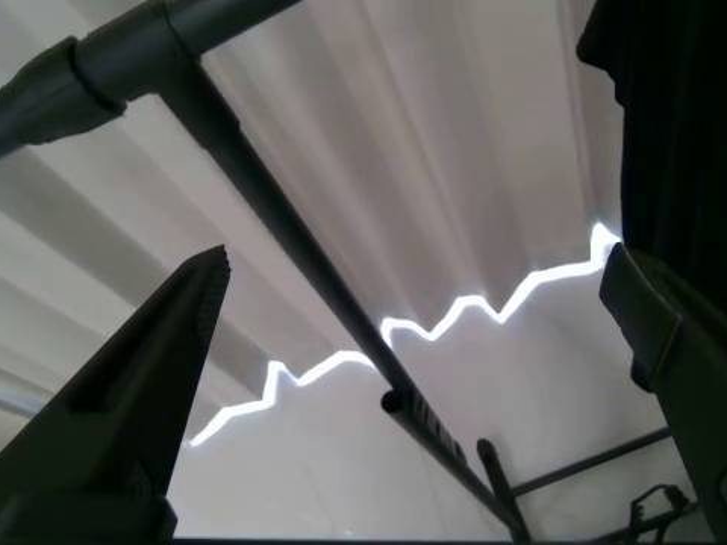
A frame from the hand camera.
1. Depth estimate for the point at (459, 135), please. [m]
0.900 metres
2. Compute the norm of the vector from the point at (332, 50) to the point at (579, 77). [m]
0.454 metres
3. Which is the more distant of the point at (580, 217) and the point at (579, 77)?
the point at (580, 217)
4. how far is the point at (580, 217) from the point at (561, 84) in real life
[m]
0.386 metres
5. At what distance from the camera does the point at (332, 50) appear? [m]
0.752 metres
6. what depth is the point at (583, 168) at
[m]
1.034 metres
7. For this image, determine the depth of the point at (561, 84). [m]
0.861 metres
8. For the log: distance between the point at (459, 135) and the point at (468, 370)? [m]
0.623 metres
